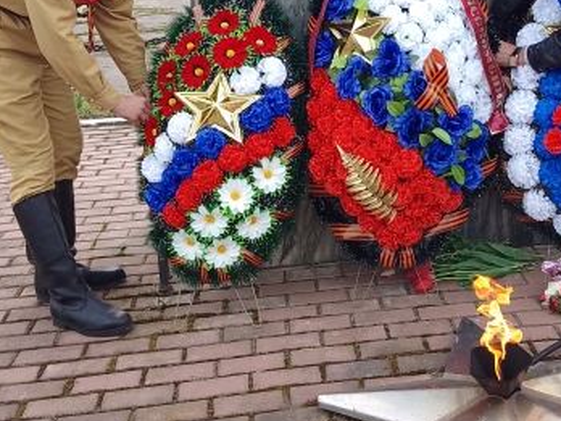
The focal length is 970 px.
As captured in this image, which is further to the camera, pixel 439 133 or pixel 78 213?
pixel 78 213

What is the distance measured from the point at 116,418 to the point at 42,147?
1.18 meters

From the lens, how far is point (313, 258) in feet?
15.2

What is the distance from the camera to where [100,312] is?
4048 millimetres

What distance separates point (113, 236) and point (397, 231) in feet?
5.56

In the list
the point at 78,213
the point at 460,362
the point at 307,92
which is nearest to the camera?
the point at 460,362

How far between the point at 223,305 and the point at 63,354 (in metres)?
0.68

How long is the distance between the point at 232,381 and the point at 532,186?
4.99 ft

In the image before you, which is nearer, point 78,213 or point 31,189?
point 31,189

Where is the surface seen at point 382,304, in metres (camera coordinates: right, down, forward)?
(0.43, 0.39, 4.14)

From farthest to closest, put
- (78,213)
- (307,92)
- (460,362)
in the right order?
(78,213) > (307,92) > (460,362)

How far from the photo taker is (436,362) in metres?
3.62

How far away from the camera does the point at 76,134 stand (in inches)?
169

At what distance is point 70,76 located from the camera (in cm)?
374

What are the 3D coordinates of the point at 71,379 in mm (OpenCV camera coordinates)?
(-750, 608, 3733)

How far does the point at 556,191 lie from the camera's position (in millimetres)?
4030

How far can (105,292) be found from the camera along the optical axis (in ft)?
14.6

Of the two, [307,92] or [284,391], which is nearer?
[284,391]

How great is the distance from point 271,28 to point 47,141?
3.37 ft

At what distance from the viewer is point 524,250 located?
4542 mm

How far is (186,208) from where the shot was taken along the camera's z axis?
400 centimetres

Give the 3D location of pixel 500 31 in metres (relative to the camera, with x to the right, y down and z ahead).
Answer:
(0.98, -0.80, 4.21)

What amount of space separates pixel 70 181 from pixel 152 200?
0.56 metres
